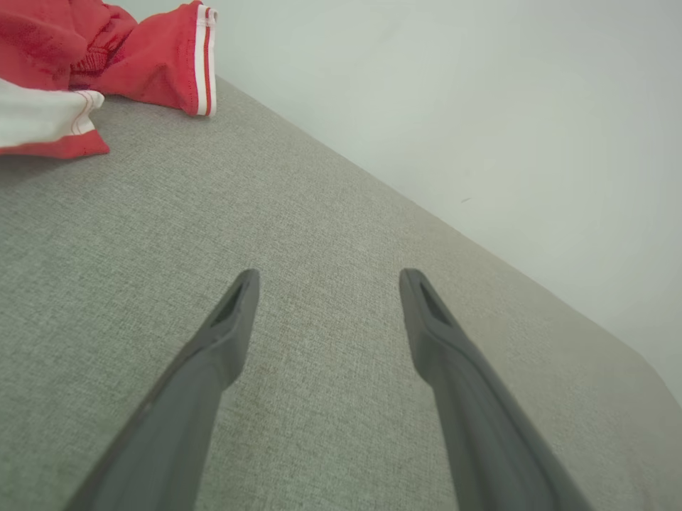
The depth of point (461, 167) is 60 cm.
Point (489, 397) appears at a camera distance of 7 cm.
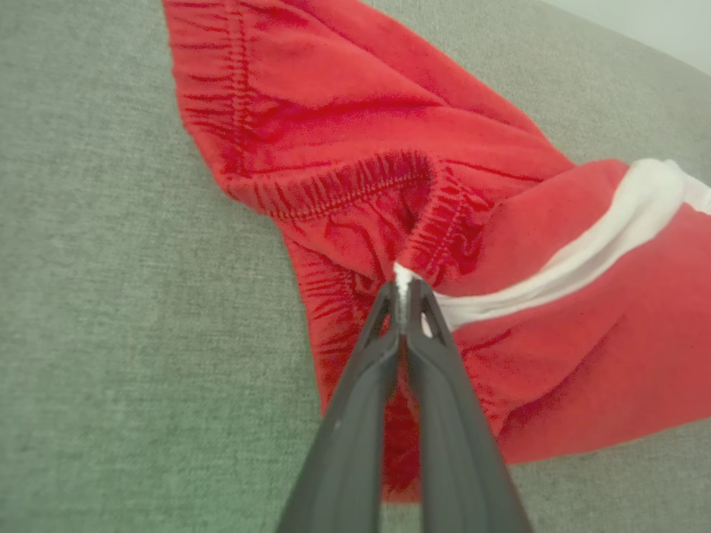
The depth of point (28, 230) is 11 cm.
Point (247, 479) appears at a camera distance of 10 cm.
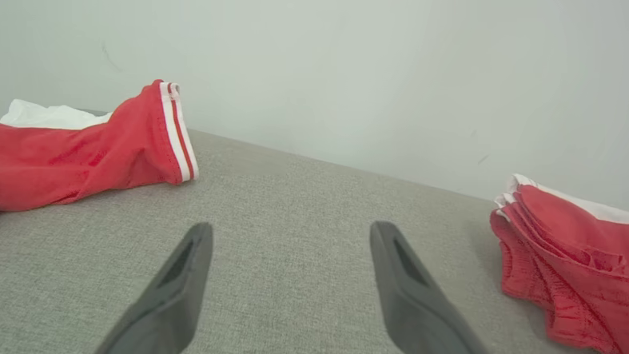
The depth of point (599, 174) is 64 cm.
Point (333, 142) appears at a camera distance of 63 cm.
